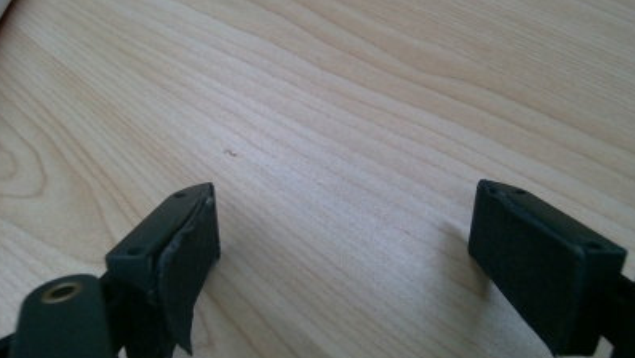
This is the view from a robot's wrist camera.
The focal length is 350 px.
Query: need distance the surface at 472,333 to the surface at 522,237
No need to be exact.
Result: 39 mm.
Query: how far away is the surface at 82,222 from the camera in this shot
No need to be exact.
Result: 109 mm.
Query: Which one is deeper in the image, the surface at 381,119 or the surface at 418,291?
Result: The surface at 381,119.
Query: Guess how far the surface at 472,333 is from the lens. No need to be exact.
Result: 96 mm.
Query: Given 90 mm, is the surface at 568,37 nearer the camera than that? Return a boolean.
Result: False
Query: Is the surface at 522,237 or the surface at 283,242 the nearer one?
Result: The surface at 522,237.
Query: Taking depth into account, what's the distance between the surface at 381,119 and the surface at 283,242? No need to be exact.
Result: 58 mm.
